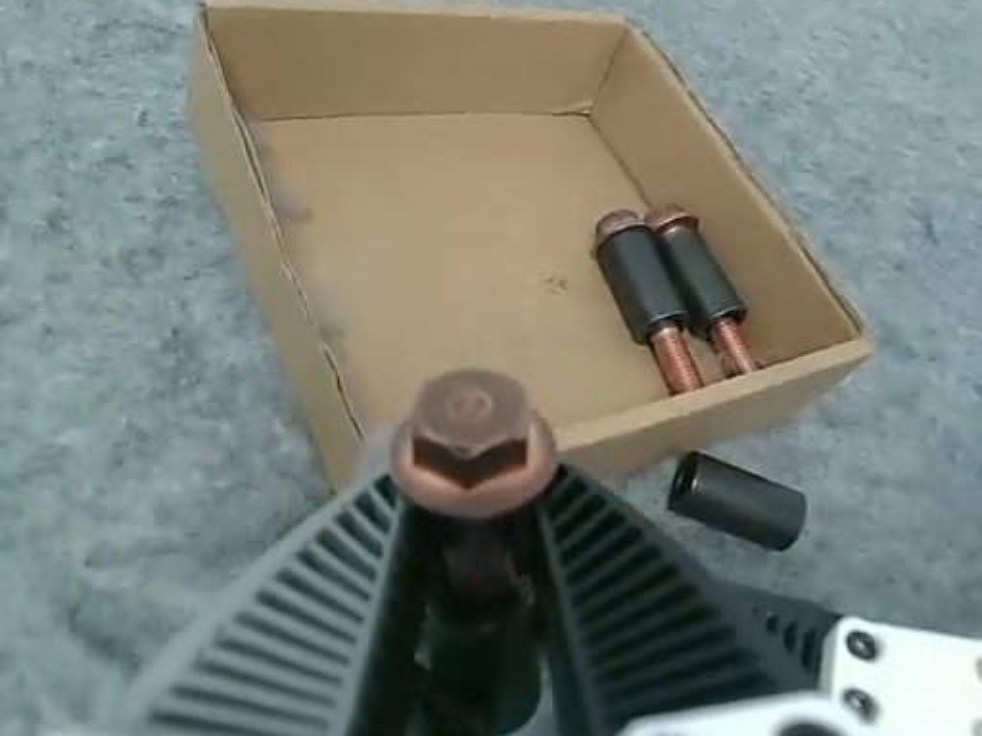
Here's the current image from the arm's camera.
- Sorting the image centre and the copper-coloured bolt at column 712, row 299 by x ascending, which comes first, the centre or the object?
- the centre
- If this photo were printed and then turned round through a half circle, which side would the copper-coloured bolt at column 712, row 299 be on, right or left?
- left
